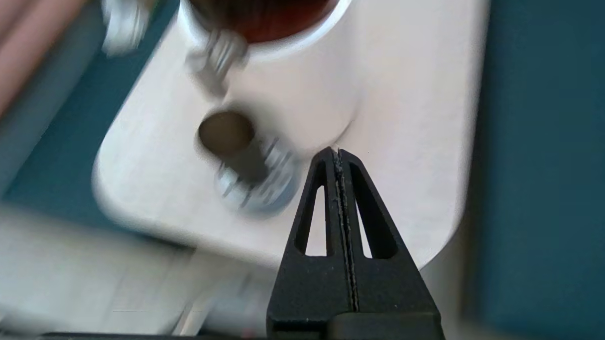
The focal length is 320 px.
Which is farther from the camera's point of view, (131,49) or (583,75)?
(131,49)

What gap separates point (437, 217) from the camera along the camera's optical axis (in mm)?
460

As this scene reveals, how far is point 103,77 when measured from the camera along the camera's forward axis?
118.8 centimetres

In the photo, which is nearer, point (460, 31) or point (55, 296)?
point (460, 31)

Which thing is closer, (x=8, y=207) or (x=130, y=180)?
(x=130, y=180)

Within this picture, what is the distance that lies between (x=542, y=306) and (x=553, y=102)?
1.730 ft

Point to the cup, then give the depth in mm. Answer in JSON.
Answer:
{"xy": [227, 135], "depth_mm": 410}

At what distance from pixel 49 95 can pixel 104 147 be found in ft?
2.374

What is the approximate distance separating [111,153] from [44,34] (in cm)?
73.2

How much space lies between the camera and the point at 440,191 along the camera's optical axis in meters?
0.473

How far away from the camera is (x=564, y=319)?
65.4 cm

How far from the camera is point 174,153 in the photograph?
592 millimetres

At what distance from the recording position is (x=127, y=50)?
122.6 centimetres

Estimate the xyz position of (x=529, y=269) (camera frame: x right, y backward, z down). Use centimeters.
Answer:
(50.7, -70.2, 22.3)

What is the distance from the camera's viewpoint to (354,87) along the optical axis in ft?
1.609

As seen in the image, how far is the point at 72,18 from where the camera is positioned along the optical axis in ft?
3.734

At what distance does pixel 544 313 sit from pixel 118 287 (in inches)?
56.05

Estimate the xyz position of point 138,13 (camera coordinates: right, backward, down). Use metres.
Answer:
(-0.621, -1.218, -0.594)
